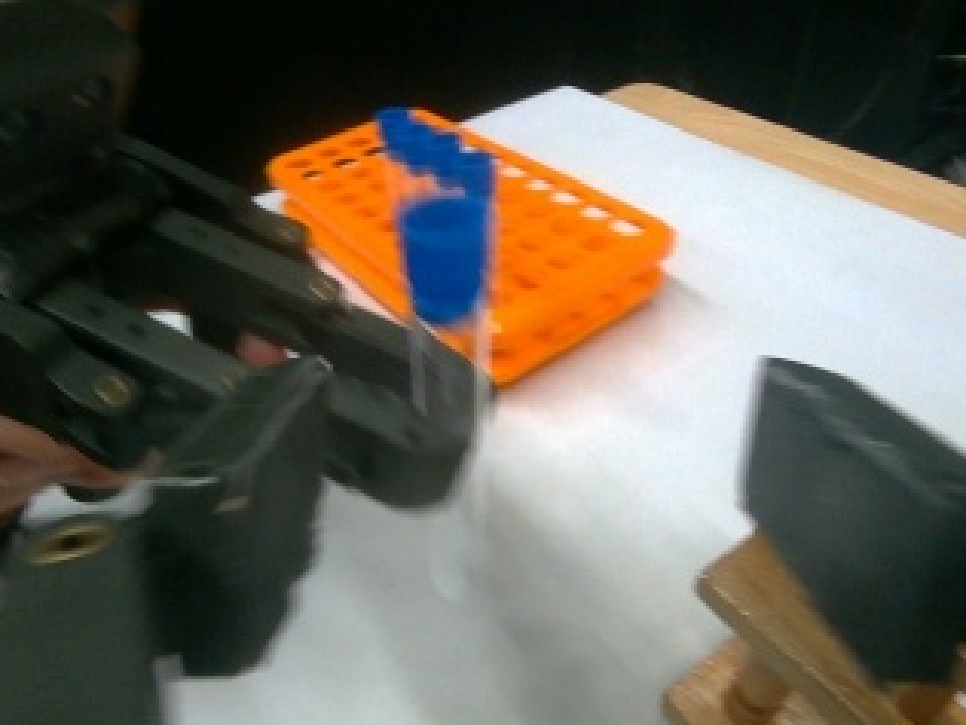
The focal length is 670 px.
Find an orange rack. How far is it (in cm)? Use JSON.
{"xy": [582, 252], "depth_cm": 32.4}
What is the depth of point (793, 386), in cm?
8.3
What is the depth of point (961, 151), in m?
1.645
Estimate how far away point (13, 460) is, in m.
0.179
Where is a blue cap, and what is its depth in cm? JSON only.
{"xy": [444, 221], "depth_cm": 10.9}
